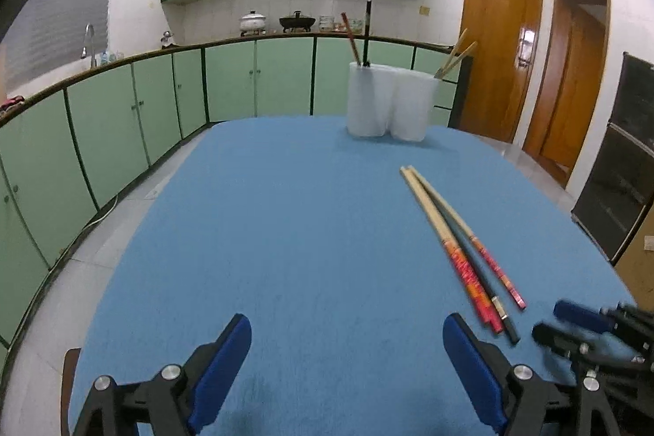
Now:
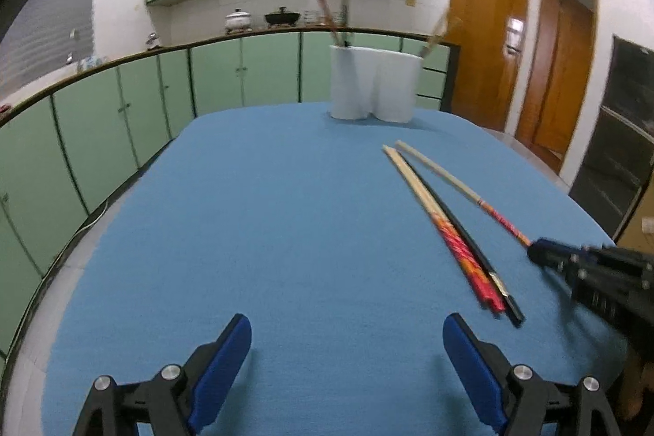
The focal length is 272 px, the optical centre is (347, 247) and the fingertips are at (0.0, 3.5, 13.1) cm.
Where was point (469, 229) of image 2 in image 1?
[476, 257]
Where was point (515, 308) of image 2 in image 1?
[513, 330]
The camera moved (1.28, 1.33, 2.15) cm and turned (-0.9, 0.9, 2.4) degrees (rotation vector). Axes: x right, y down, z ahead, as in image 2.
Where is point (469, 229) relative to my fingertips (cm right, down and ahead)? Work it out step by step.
Match in image 1: (476, 257)
Lens distortion: too large to triangulate
Estimated depth ~ 20.8 cm
Right of the camera ~ 10.0 cm
Down from the camera ~ -1.4 cm
Offset = (right, down, depth) - fingertips = (10.0, -1.4, 20.8) - (0.0, 3.5, 13.1) = (10.0, -4.9, 7.7) cm
Between the fingers? no
